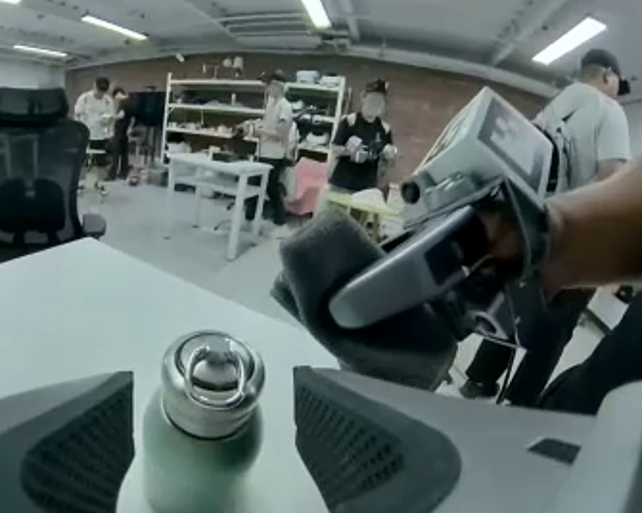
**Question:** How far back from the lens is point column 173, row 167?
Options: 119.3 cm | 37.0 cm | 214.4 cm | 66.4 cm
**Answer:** 214.4 cm

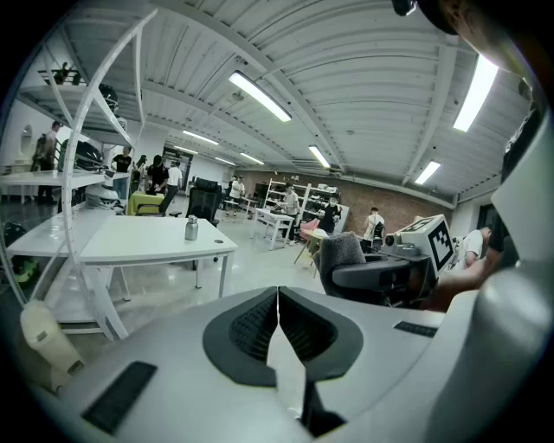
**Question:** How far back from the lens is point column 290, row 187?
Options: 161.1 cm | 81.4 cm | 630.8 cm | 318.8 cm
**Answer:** 318.8 cm

